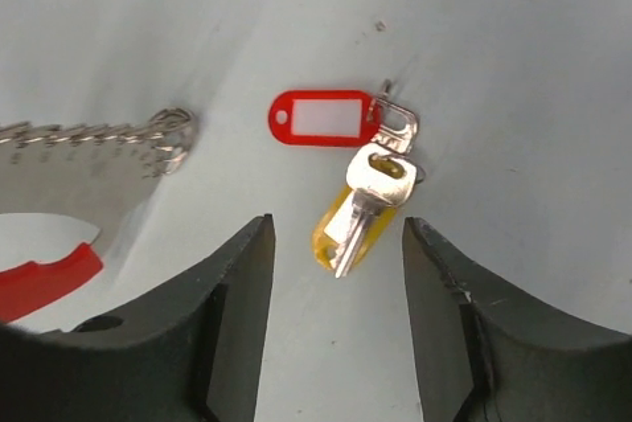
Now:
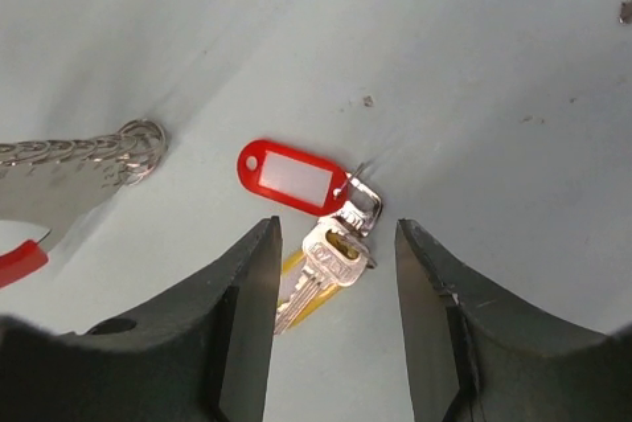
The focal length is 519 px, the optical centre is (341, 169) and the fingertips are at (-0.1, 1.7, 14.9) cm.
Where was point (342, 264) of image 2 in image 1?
[391, 186]
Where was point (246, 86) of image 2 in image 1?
[262, 48]
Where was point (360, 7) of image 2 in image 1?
out of view
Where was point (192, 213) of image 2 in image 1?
[233, 183]
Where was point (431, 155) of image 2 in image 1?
[455, 59]
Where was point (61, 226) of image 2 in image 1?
[111, 226]
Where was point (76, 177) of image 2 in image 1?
[115, 165]
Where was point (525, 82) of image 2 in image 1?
out of view
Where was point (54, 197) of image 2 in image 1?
[99, 189]
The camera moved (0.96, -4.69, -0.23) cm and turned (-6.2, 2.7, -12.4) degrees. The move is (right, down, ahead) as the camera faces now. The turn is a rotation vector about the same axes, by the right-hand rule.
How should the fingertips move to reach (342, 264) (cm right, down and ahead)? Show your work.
Match in image 1: (391, 186)
Lens distortion: small
Corrected for the turn = (391, 186) rotated by (6.2, -2.7, 12.4) degrees = (368, 138)
Shift in y = 138 − 264 = -126 px
Pixels from centre = 138 − 169 = -31 px
Depth = (focal length × move down − pixels from centre × move ahead) / shift = (519 × (-4.69) − (-31) × (-0.23)) / (-126) = (-2434.11 − 7.13) / (-126) = -2441.24 / (-126) = 19.4 cm
Right of the camera = (x − centre x) × depth / focal length = (342 − 341) × 19.4 / 519 = 0.0 cm
Down from the camera = (y − centre y) × depth / focal length = (264 − 169) × 19.4 / 519 = 3.6 cm
Offset = (right, down, depth) − fingertips = (0.0, 3.6, 19.4) − (-0.1, 1.7, 14.9) = (0.1, 1.9, 4.5) cm
Between the fingers? no
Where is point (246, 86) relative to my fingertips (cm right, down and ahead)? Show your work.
Match in image 1: (262, 48)
Lens distortion: small
Corrected for the turn = (262, 48) rotated by (6.2, -2.7, 12.4) degrees = (269, -31)
Shift in y = -31 − 86 = -117 px
Pixels from centre = -31 − 169 = -200 px
Depth = (focal length × move down − pixels from centre × move ahead) / shift = (519 × (-4.69) − (-200) × (-0.23)) / (-117) = (-2434.11 − 46) / (-117) = -2480.11 / (-117) = 21.2 cm
Right of the camera = (x − centre x) × depth / focal length = (246 − 341) × 21.2 / 519 = -3.9 cm
Down from the camera = (y − centre y) × depth / focal length = (86 − 169) × 21.2 / 519 = -3.4 cm
Offset = (right, down, depth) − fingertips = (-3.9, -3.4, 21.2) − (-0.1, 1.7, 14.9) = (-3.8, -5.1, 6.3) cm
Between the fingers? no
